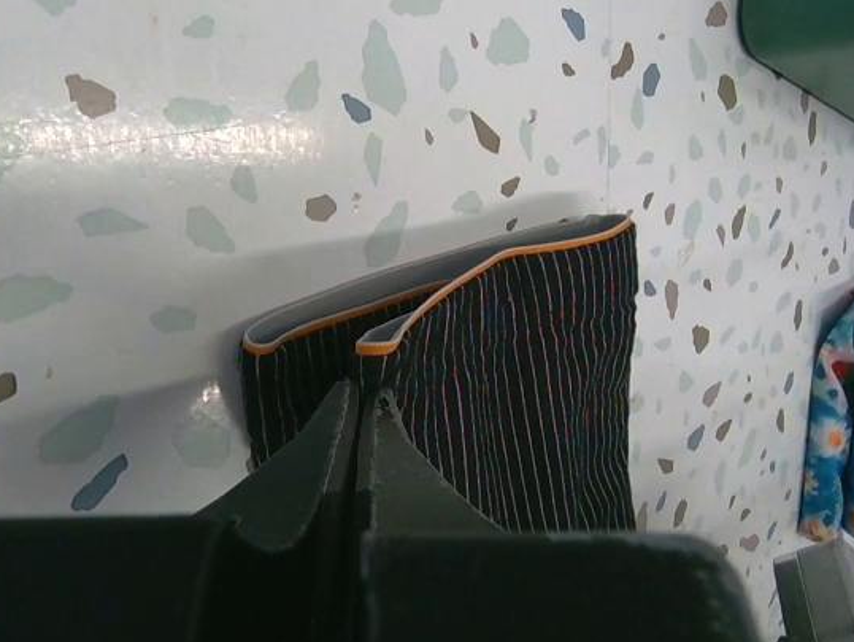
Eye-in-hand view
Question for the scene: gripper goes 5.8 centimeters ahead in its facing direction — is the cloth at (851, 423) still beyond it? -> yes
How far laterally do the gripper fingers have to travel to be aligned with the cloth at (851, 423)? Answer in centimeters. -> 33.0 centimeters right
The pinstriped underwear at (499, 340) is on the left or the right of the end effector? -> right
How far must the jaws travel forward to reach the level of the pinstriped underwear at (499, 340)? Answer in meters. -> 0.052 meters
